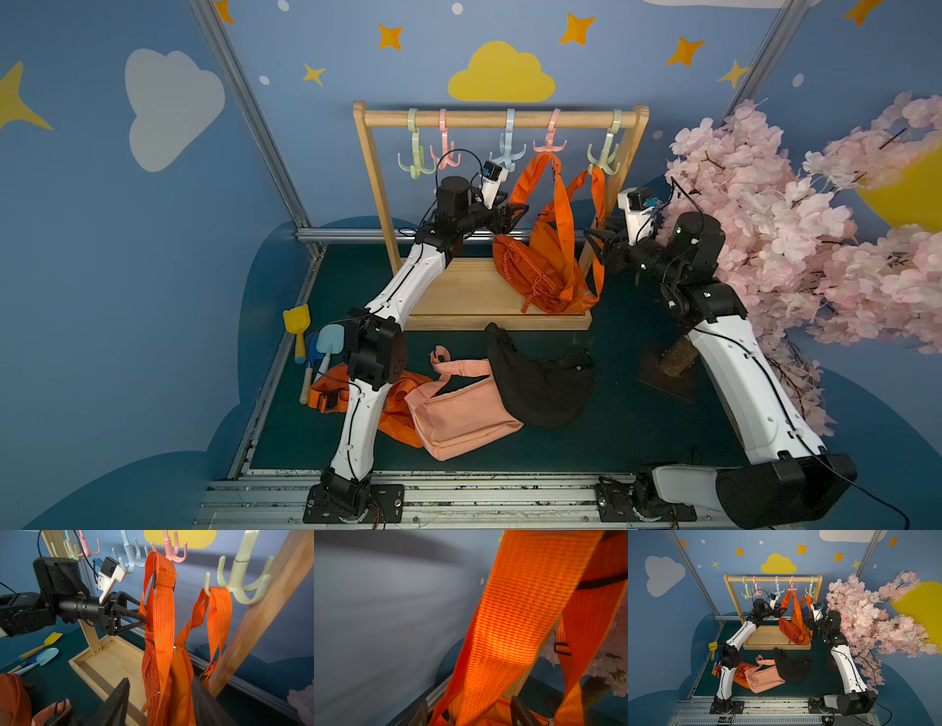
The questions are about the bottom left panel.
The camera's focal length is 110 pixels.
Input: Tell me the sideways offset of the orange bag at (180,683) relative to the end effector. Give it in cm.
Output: right 7.6 cm
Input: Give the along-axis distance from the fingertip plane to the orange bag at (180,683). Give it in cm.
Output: 19.7 cm
